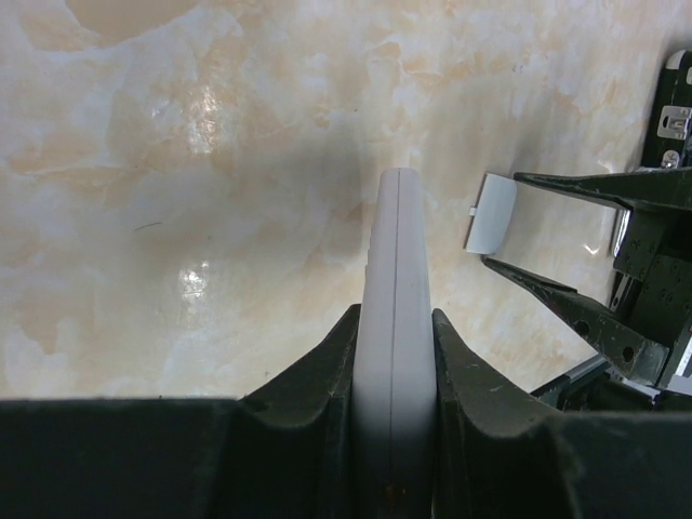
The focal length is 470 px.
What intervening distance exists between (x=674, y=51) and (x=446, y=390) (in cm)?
48.3

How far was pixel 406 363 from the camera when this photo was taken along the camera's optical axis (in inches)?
3.52

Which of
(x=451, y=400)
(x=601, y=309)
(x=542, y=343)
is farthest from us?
(x=542, y=343)

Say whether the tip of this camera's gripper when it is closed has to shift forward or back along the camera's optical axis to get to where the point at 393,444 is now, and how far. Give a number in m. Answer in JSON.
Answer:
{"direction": "back", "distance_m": 0.066}

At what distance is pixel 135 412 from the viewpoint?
0.121 feet

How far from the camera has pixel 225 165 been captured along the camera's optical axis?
0.555 ft

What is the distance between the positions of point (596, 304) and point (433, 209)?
4.12 inches

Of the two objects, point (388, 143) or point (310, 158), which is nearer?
point (310, 158)

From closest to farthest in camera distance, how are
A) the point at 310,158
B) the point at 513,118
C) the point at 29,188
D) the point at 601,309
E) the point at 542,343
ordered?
the point at 29,188, the point at 310,158, the point at 601,309, the point at 513,118, the point at 542,343

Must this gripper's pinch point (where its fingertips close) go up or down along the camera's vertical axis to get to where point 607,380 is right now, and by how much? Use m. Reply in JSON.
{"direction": "down", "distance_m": 0.128}

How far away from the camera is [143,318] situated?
168 mm

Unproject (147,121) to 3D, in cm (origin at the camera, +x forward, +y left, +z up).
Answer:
(14.9, 6.0, 4.2)

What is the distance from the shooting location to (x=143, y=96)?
146 mm

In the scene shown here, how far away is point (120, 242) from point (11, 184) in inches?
1.26

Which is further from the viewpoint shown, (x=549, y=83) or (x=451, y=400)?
(x=549, y=83)

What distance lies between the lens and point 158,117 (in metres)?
0.150

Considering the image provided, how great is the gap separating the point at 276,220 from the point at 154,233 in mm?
46

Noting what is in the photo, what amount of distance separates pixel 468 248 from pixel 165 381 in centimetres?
18.3

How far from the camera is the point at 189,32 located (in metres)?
0.148

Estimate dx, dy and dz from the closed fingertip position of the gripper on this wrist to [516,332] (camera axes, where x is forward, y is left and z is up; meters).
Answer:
(0.222, -0.124, -0.040)

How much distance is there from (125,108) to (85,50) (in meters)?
0.017

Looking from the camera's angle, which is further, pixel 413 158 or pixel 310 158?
pixel 413 158

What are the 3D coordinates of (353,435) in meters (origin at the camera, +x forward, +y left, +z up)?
(0.085, -0.001, -0.032)

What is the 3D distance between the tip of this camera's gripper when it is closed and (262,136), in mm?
83

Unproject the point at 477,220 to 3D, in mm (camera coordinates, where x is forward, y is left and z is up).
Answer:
(281, -81, 24)

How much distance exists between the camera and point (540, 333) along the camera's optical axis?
40.2 centimetres

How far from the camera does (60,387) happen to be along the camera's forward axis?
158 millimetres
